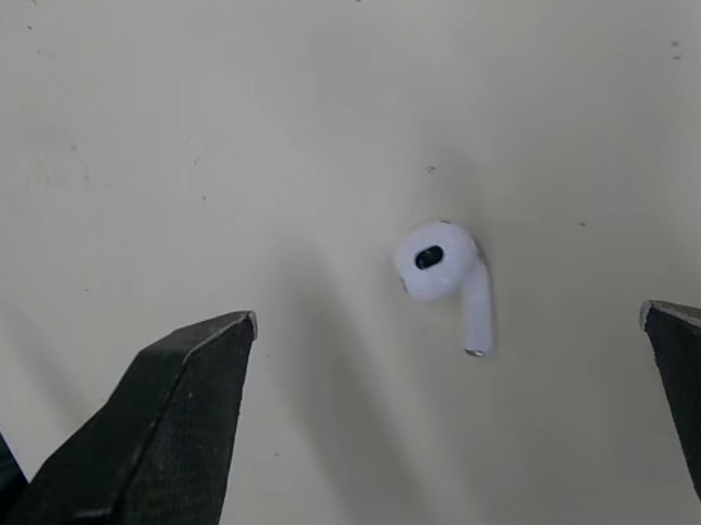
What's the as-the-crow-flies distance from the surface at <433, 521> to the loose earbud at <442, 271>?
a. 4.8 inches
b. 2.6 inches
b

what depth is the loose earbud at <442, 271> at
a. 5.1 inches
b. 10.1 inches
a

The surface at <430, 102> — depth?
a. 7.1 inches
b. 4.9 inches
b

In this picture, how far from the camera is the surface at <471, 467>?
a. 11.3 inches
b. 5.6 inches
b

